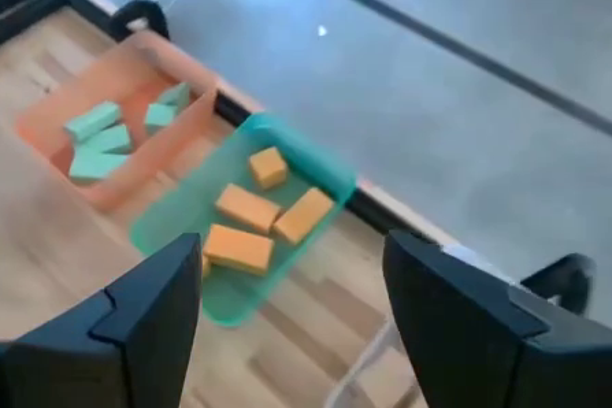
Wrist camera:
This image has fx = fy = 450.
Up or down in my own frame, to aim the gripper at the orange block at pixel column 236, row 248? down
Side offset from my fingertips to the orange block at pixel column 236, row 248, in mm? 29 left
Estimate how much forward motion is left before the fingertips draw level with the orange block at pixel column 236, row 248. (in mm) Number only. 271
